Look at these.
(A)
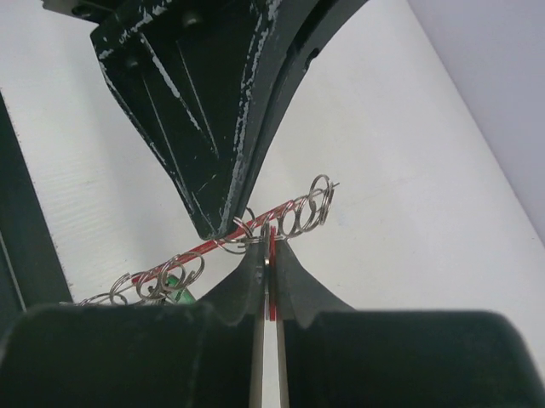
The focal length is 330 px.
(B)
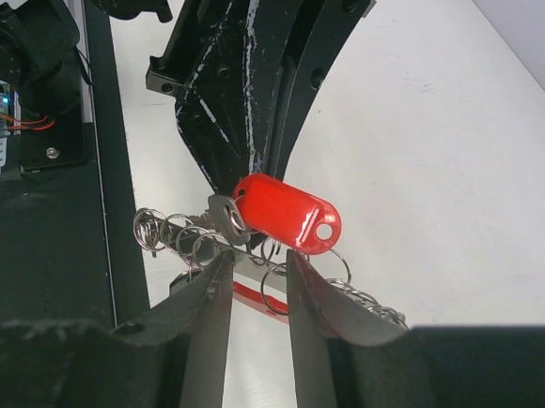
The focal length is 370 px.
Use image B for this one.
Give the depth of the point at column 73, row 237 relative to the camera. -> 38.2 centimeters
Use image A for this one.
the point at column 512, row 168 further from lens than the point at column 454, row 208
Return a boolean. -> True
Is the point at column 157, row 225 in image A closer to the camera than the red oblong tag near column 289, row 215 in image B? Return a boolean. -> False
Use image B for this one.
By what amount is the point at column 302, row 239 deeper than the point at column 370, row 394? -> 10.1 centimeters
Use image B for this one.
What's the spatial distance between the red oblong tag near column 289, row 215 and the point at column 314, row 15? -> 8.6 centimeters
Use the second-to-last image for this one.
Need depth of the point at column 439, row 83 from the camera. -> 62.6 centimeters
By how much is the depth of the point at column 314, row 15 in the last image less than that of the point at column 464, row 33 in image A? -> 45.4 centimeters
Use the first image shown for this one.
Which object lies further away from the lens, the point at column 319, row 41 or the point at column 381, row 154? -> The point at column 381, row 154
